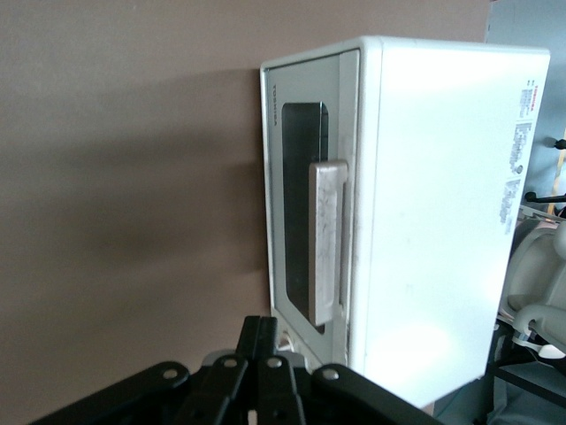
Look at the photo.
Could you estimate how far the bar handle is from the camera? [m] 0.24 m.
